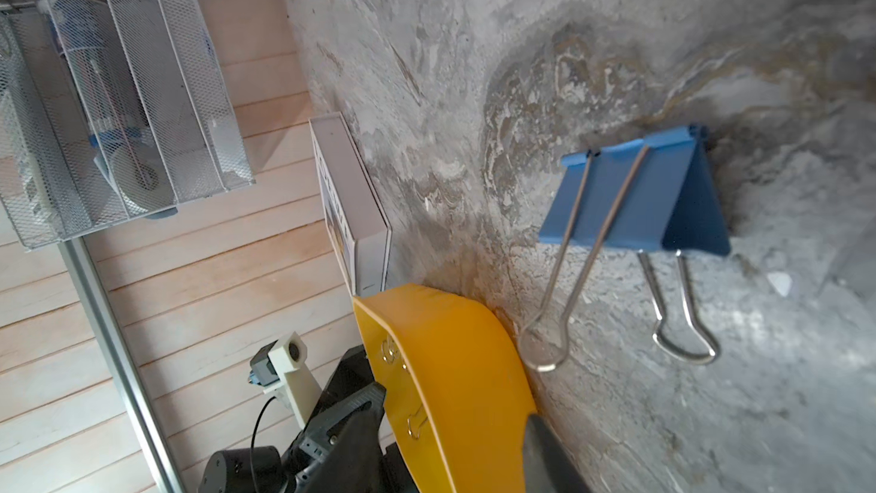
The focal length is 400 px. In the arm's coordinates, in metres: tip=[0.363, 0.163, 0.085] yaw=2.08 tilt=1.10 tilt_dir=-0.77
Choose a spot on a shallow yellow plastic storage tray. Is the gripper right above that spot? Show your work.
Shallow yellow plastic storage tray: at (439, 346)
Spot straight below the gripper: (685, 296)
Error right in the picture ≈ -0.077 m
Error up in the picture ≈ -0.105 m
Picture right, in the arm's axes = (cos(yaw), sin(yaw)) = (cos(2.08), sin(2.08)) = (-0.487, 0.873)
Picture up, in the arm's axes = (-sin(yaw), cos(yaw)) = (-0.873, -0.487)
Move = error right × picture right + error up × picture up = -0.077 × (-0.487, 0.873) + (-0.105) × (-0.873, -0.487) = (0.129, -0.016) m
Goal = tip + move = (0.363, 0.163) + (0.129, -0.016) = (0.492, 0.147) m
Length of the move = √(0.129² + (-0.016)²) = 0.130 m
Lined up (within 0.02 m)? 0.130 ≥ 0.02, so no
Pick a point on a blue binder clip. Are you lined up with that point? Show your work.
Blue binder clip: at (634, 199)
Spot straight below the gripper: (685, 296)
Error right in the picture ≈ -0.018 m
Error up in the picture ≈ 0.029 m
Picture right, in the arm's axes = (cos(yaw), sin(yaw)) = (cos(2.08), sin(2.08)) = (-0.487, 0.873)
Picture up, in the arm's axes = (-sin(yaw), cos(yaw)) = (-0.873, -0.487)
Move = error right × picture right + error up × picture up = -0.018 × (-0.487, 0.873) + 0.029 × (-0.873, -0.487) = (-0.017, -0.030) m
Goal = tip + move = (0.363, 0.163) + (-0.017, -0.030) = (0.346, 0.133) m
Length of the move = √((-0.017)² + (-0.030)²) = 0.034 m
Lined up (within 0.02 m)? 0.034 ≥ 0.02, so no
